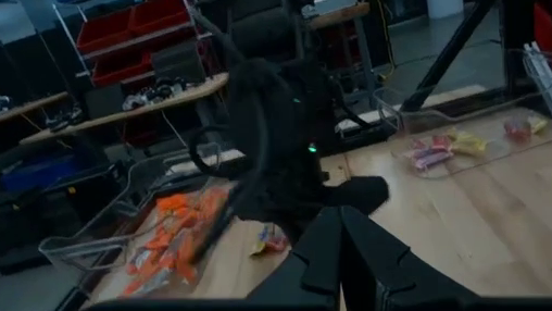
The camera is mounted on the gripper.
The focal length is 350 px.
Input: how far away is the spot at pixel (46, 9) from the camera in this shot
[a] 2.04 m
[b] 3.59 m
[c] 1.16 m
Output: b
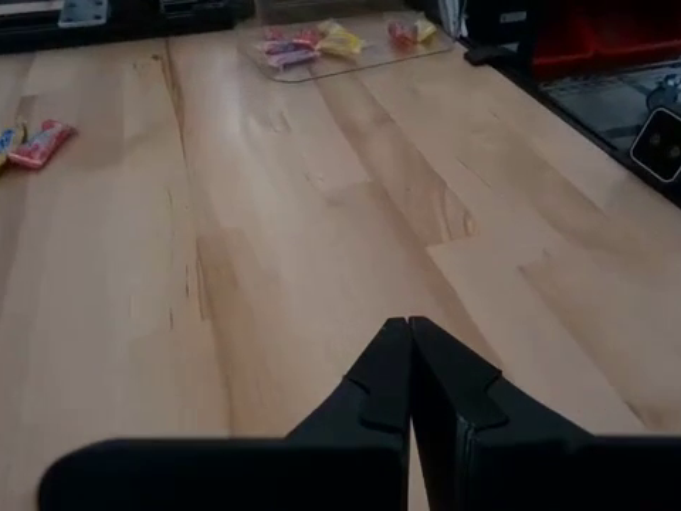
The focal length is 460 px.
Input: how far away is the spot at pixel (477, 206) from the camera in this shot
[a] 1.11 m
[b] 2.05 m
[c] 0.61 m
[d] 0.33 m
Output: d
